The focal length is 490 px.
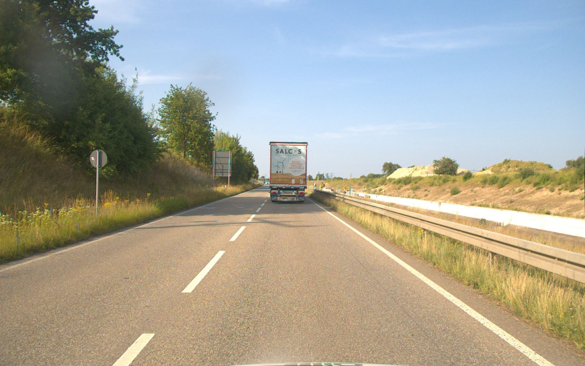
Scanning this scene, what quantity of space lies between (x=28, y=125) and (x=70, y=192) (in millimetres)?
6414

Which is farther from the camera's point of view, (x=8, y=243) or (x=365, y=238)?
(x=365, y=238)

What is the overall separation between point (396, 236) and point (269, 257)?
403 cm

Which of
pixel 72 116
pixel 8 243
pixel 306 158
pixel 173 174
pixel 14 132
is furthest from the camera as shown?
pixel 173 174

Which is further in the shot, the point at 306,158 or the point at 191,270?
the point at 306,158

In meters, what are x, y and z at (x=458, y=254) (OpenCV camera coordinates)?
(2.87, 1.25, 8.75)

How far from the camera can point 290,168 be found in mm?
32854

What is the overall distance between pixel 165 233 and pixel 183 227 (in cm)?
165

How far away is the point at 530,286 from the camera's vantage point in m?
6.24

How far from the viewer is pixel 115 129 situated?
97.8 ft

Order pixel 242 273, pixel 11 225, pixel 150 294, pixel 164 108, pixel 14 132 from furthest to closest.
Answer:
pixel 164 108
pixel 14 132
pixel 11 225
pixel 242 273
pixel 150 294

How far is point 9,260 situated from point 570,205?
249 feet

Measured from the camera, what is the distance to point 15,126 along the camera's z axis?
24678 millimetres

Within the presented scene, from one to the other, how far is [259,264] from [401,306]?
3.66 m

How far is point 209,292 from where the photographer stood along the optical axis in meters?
6.84

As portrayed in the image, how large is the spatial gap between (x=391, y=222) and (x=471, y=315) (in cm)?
838

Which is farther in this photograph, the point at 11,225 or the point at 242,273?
the point at 11,225

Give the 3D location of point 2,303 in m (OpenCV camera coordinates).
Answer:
(-3.83, 1.52, 6.40)

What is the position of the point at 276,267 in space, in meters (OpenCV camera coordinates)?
(-0.38, 1.50, 8.84)

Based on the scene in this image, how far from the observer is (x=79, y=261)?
9698mm

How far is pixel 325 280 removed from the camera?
778cm

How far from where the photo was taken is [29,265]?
30.2 feet

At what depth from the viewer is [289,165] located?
108 feet
